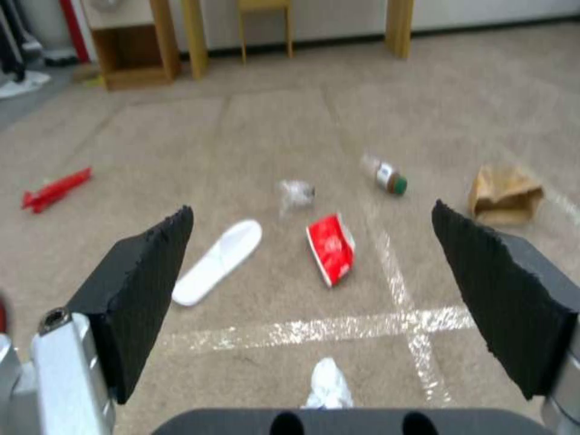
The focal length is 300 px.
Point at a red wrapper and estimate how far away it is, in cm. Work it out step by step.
Position in the image: (330, 247)
Edges: (320, 218), (345, 275)
Apparent size = √((345 − 320)² + (275 − 218)²) = 62 px
Actual size ≈ 15.2 cm
Depth = focal length × actual size ÷ apparent size = 300 × 15.2 ÷ 62 = 73.5 cm
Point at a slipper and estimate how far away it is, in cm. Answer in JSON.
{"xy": [218, 262], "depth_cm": 75.9}
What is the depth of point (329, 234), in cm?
75.7
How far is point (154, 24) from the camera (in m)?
1.729
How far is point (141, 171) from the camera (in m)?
1.138
